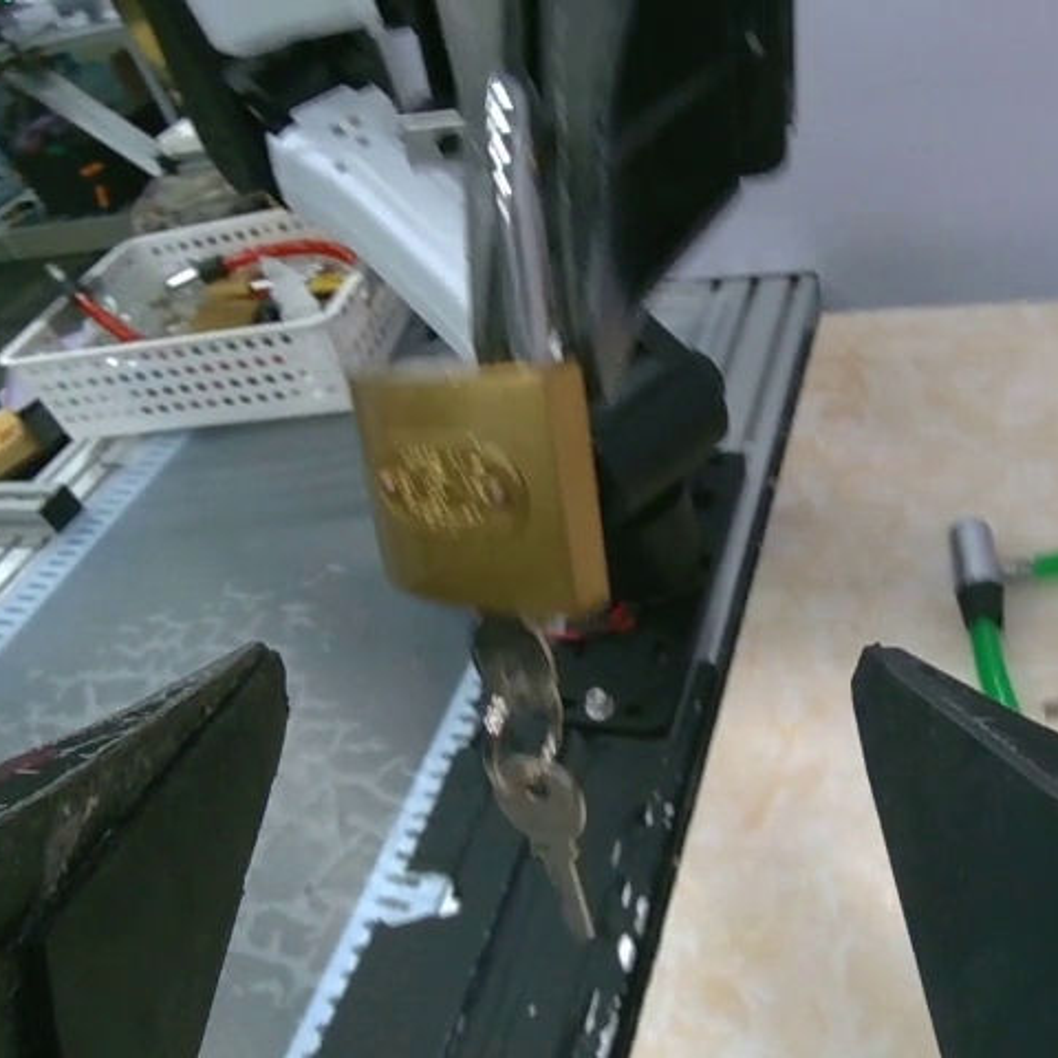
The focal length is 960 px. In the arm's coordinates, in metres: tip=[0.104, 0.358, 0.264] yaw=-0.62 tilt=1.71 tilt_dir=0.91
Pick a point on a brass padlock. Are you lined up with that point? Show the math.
Brass padlock: at (477, 430)
Spot straight below the gripper: (579, 666)
Gap right in the image ≈ -0.002 m
Gap up in the image ≈ -0.001 m
Image right, in the arm's axes = (cos(yaw), sin(yaw)) = (cos(-0.62), sin(-0.62)) = (0.814, -0.581)
Image up, in the arm's axes = (-sin(yaw), cos(yaw)) = (0.581, 0.814)
Move = gap right × image right + gap up × image up = -0.002 × (0.814, -0.581) + (-0.001) × (0.581, 0.814) = (-0.002, 0.000) m
Goal = tip + move = (0.104, 0.358) + (-0.002, 0.000) = (0.102, 0.358) m
Distance to move = √((-0.002)² + 0.000²) = 0.002 m
Lined up (within 0.02 m)? 0.002 < 0.02, so yes
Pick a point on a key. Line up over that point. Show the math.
Key: at (547, 832)
Spot straight below the gripper: (579, 666)
Gap right in the image ≈ -0.008 m
Gap up in the image ≈ -0.020 m
Image right, in the arm's axes = (cos(yaw), sin(yaw)) = (cos(-0.62), sin(-0.62)) = (0.814, -0.581)
Image up, in the arm's axes = (-sin(yaw), cos(yaw)) = (0.581, 0.814)
Move = gap right × image right + gap up × image up = -0.008 × (0.814, -0.581) + (-0.020) × (0.581, 0.814) = (-0.018, -0.012) m
Goal = tip + move = (0.104, 0.358) + (-0.018, -0.012) = (0.086, 0.346) m
Distance to move = √((-0.018)² + (-0.012)²) = 0.022 m
Lined up already (within 0.02 m)? 0.022 ≥ 0.02, so no
